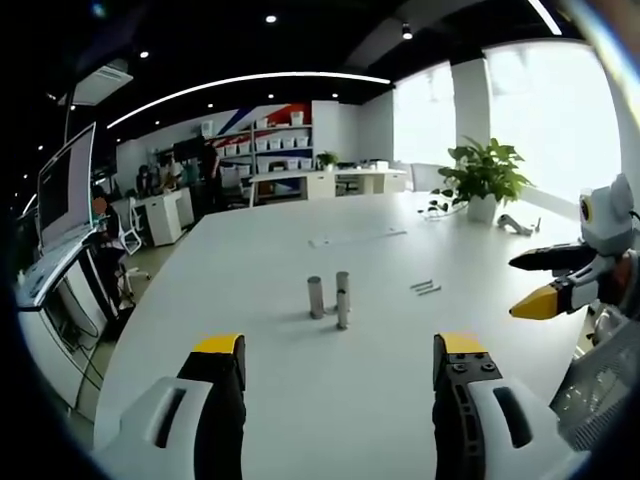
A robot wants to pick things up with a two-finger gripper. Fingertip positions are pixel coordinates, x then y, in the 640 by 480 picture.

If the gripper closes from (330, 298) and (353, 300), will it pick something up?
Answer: Yes

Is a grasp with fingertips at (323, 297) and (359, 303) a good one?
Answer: No

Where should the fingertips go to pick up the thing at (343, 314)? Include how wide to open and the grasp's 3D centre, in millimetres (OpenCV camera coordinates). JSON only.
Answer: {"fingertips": [[329, 299], [355, 299]], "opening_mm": 38, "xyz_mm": [12, 77, 295]}

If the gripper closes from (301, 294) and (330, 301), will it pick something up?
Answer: Yes

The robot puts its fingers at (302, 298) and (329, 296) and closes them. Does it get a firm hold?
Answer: Yes

